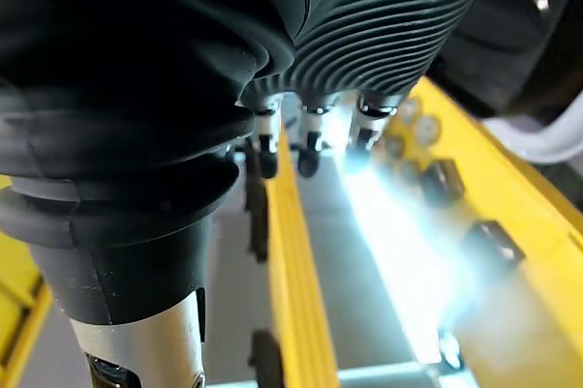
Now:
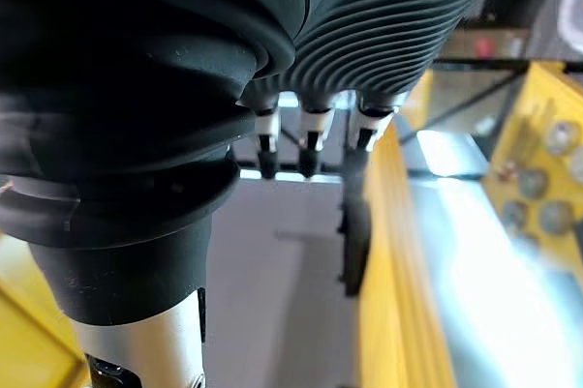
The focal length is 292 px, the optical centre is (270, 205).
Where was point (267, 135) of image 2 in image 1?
on the gripper
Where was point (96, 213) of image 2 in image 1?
on the gripper
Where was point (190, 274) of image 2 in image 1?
on the gripper
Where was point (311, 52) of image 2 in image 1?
on the gripper
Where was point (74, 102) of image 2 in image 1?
on the gripper
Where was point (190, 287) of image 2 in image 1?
on the gripper
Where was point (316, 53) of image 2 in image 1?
on the gripper
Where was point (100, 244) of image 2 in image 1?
on the gripper
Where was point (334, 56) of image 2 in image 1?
on the gripper
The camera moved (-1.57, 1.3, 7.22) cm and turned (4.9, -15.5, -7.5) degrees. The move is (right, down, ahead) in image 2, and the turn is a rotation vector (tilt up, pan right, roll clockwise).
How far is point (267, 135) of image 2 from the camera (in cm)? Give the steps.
Match in image 1: it moves with the camera, so can't triangulate
Estimated depth ≈ 16.4 cm
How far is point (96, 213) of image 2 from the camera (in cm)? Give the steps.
Match in image 1: it moves with the camera, so can't triangulate
Estimated depth ≈ 5.6 cm
